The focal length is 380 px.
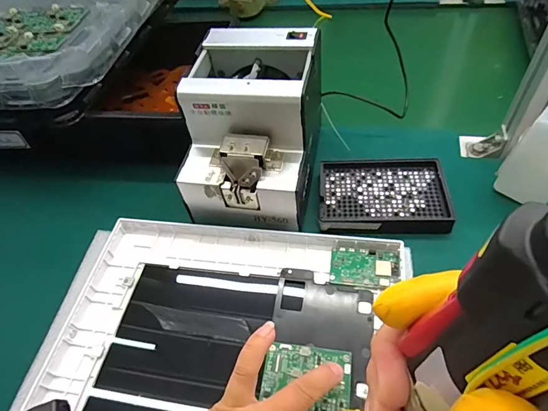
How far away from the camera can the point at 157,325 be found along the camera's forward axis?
4.094ft

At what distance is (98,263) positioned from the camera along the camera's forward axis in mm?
398

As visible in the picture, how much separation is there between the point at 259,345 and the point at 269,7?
76.1cm

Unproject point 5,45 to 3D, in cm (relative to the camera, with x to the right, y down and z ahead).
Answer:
(-33.8, -20.2, 48.0)

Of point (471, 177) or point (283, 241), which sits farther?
point (471, 177)

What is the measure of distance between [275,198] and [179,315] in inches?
40.01

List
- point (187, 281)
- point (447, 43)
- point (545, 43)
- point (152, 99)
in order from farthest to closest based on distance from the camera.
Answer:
1. point (187, 281)
2. point (447, 43)
3. point (152, 99)
4. point (545, 43)

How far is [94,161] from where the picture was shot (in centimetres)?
71.1

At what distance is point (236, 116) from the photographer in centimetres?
37.4

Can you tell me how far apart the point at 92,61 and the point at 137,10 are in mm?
152

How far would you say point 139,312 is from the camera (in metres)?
1.213

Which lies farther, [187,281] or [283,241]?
[187,281]

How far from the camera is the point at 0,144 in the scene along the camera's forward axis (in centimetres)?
54.3

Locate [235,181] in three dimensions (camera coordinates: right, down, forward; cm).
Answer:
(-3.8, -2.4, 37.5)

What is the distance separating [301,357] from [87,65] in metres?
0.375

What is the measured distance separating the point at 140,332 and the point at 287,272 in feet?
3.444

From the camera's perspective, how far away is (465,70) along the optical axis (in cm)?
86.5

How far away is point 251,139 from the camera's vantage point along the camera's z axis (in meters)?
0.373

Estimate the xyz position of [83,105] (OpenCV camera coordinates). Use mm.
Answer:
(-231, -121, 462)

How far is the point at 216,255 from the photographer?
1.308ft

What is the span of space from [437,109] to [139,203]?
74.8 centimetres

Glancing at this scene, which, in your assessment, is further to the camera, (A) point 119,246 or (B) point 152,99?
(B) point 152,99

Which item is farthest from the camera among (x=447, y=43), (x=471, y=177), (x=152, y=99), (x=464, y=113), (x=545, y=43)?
(x=464, y=113)
